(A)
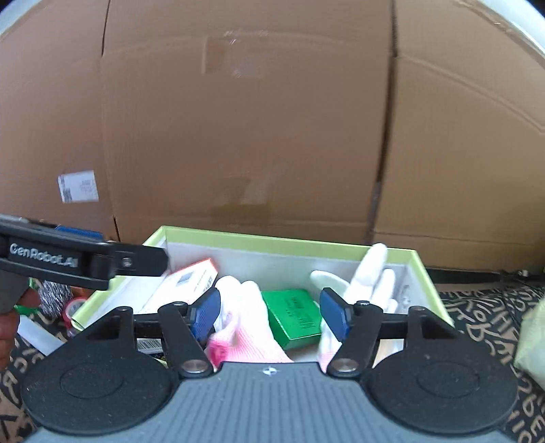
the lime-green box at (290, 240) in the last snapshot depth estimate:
252 mm
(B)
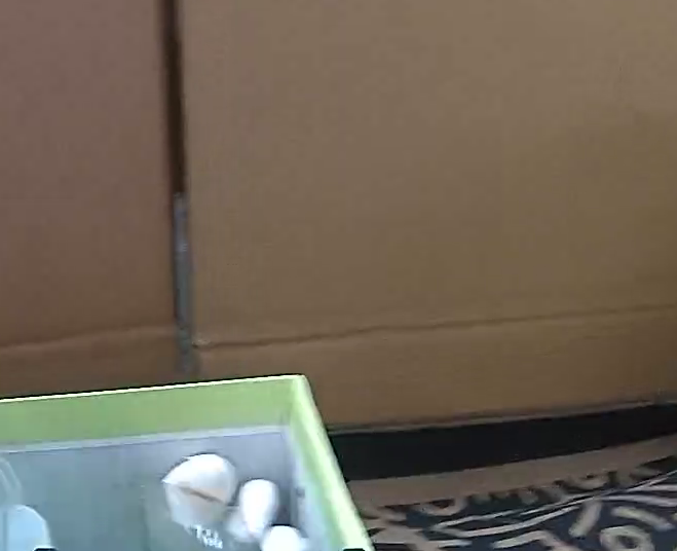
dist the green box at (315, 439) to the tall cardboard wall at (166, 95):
149 mm
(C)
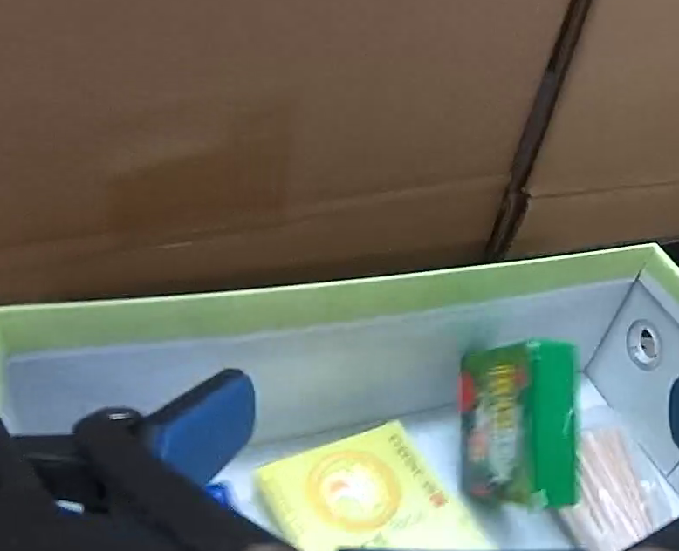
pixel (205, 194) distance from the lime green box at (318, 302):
58 mm
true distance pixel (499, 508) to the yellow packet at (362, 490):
60 mm
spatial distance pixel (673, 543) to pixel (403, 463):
194 mm
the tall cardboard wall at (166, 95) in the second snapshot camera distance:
288 mm
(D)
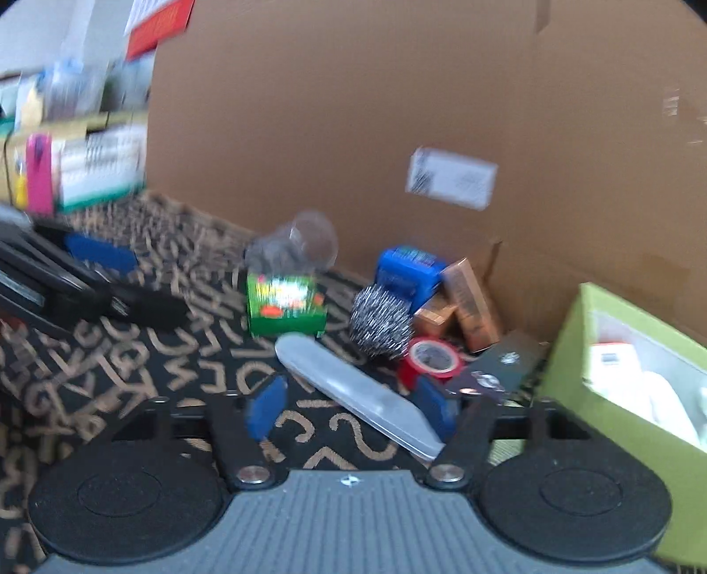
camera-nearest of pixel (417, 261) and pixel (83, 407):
pixel (83, 407)
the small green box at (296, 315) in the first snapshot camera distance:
231 mm
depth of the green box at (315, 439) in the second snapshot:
220 mm
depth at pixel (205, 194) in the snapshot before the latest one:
233 mm
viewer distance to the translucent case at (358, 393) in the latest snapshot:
207 mm
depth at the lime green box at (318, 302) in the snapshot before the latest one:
222 mm
